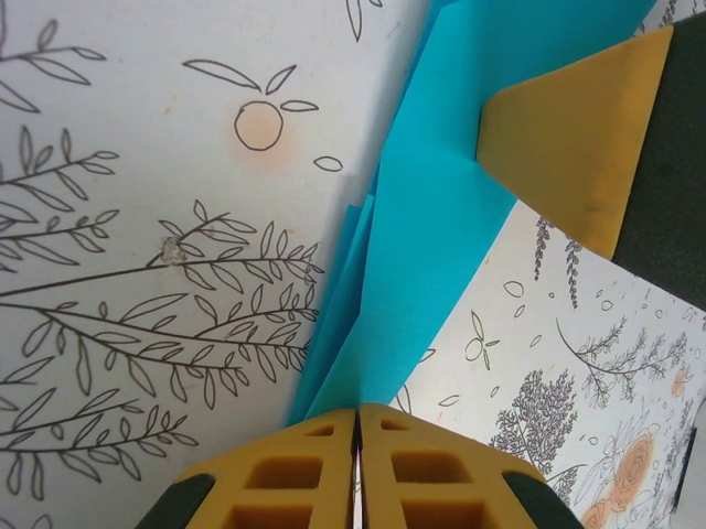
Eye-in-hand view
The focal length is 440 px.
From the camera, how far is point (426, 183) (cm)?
9.2
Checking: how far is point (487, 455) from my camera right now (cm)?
6.7
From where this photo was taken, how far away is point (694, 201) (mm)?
65
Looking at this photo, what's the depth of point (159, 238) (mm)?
66
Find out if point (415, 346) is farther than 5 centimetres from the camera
yes
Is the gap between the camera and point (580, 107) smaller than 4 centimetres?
no
